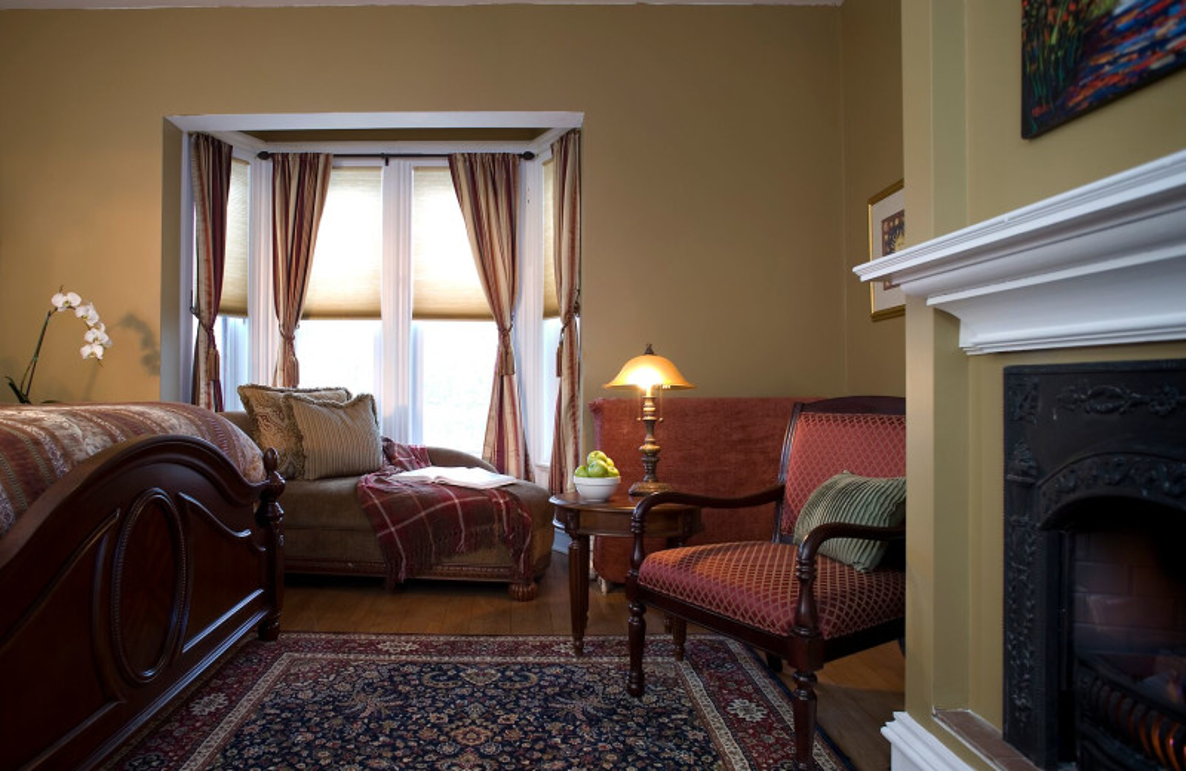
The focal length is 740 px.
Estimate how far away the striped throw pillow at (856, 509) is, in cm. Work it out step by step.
Opposite edges: (795, 521), (903, 521)
Physical size: about 31.6 cm
Size in pixels = 903 - 795 = 108 px
Distance from the camera = focal length * physical size / size in pixels = 740 * 31.6 / 108 = 216.5 cm
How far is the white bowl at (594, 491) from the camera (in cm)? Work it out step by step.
Opposite edges: (573, 483), (619, 483)
Physical size: about 18.4 cm
Size in pixels = 619 - 573 = 46 px
Distance from the camera = focal length * physical size / size in pixels = 740 * 18.4 / 46 = 296.0 cm
